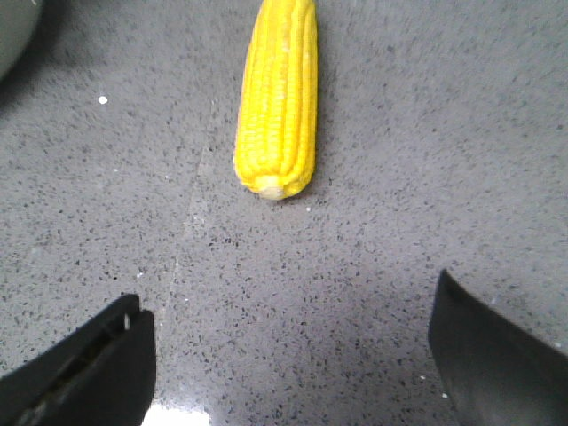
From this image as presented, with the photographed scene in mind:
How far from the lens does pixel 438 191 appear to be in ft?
0.925

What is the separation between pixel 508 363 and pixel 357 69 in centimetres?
27.2

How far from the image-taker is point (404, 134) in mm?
299

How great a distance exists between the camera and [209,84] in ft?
1.047

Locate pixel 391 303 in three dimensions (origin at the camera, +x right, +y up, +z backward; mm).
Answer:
(64, -59, -255)

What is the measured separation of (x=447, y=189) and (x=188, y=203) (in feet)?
0.549

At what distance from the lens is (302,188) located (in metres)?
0.264

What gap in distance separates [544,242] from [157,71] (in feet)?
0.932

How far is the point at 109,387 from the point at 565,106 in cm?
33.0

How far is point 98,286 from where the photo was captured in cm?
26.4

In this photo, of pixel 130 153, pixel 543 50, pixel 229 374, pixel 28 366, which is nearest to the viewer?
pixel 28 366

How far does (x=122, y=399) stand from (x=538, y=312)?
23.8 centimetres

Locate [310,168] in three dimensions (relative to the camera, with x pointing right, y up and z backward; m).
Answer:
(0.017, 0.020, -0.254)

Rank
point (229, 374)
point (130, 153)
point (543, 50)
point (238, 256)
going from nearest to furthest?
point (229, 374)
point (238, 256)
point (130, 153)
point (543, 50)

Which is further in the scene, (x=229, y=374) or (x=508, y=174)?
(x=508, y=174)

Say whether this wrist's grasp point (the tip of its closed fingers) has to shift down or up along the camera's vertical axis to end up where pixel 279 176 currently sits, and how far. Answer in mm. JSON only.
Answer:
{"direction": "up", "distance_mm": 47}

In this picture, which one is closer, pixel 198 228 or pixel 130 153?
pixel 198 228

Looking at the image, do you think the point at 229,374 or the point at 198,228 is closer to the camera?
the point at 229,374

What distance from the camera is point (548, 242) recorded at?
0.875 feet

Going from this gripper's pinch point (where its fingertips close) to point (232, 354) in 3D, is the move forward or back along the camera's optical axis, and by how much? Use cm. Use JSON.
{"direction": "forward", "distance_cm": 13.1}

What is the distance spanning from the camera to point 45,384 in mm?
74

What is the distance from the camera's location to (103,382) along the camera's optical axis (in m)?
0.090

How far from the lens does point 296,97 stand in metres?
0.258

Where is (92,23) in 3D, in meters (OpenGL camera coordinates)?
(-0.147, 0.140, -0.345)

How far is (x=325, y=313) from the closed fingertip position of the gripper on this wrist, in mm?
144

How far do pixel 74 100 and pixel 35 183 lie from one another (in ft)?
0.218

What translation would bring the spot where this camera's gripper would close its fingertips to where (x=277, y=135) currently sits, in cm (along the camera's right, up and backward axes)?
(-0.5, 7.0, -12.8)
